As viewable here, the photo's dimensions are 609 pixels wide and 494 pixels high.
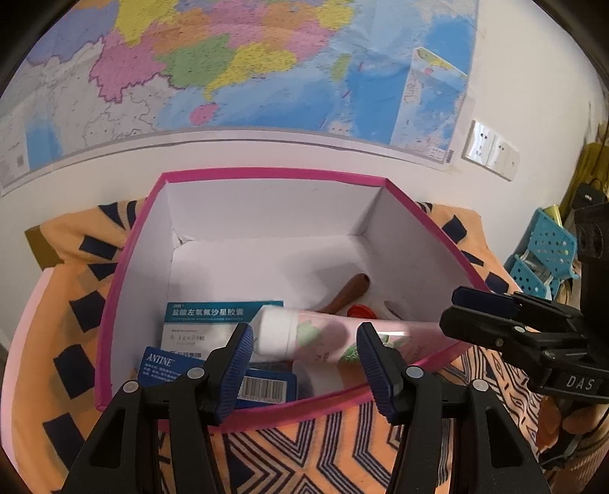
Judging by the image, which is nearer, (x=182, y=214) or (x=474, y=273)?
(x=474, y=273)

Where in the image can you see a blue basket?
[544, 254]

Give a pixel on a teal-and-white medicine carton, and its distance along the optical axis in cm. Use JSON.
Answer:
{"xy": [213, 319], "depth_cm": 19.6}

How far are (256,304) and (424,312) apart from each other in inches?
7.45

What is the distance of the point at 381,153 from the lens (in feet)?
1.050

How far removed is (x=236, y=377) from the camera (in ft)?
0.284

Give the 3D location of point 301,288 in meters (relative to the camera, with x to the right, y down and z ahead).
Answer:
(-0.004, 0.024, 0.267)

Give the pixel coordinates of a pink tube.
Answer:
(335, 334)

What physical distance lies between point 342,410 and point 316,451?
0.147 ft

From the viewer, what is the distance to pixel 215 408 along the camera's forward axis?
0.204ft

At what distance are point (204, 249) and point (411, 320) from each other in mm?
271

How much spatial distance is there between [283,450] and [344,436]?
52mm

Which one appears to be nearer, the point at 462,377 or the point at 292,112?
the point at 462,377

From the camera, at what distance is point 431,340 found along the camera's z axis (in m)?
0.153

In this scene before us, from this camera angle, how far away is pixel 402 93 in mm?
252

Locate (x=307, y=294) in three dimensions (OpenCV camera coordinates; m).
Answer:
(0.002, 0.030, 0.262)

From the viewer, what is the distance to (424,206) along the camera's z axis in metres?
0.375

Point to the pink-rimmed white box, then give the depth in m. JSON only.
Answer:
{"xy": [266, 174], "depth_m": 0.251}

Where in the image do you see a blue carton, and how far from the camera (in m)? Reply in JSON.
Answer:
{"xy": [160, 364], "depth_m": 0.120}

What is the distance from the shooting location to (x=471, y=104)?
0.866 feet

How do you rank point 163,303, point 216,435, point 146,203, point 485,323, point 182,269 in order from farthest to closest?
point 182,269 > point 163,303 > point 146,203 > point 216,435 > point 485,323

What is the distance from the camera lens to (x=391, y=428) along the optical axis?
165mm
